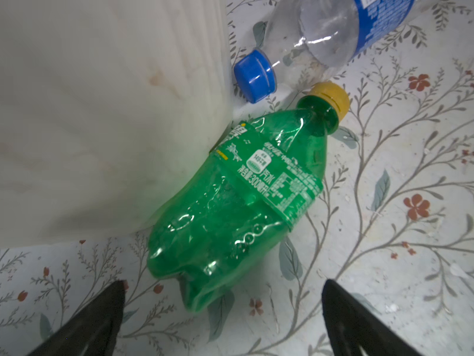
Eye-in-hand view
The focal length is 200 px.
(1) How much further along its pointing direction must the tool tip go to reach the level of the green bottle? Report lengths in cm. Return JSON.
Solution: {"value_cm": 4.1}
(2) To get the tool pointing straight at the blue cap @ 254,73, which way do I go and by how much? Report lengths in cm. Return JSON. Count right and down as positive.
Solution: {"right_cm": 2.4, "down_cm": -8.6}
(3) Do you know how far the fingertips are from the yellow cap @ 327,90? Report lengths in cm. Return JSON.
Solution: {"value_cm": 13.2}
(4) What advance is still needed to bring the fingertips level with the blue cap @ 254,73? Report lengths in cm. Return JSON.
Solution: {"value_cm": 8.8}
(5) How far is the green bottle from the tool's pointing line, up or down, in the wrist camera image? Report lengths in cm. Return JSON. Count down as positive.
Solution: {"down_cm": -3.1}
(6) The green bottle is on the left or the right of the end effector? Return JSON.
Solution: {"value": "right"}
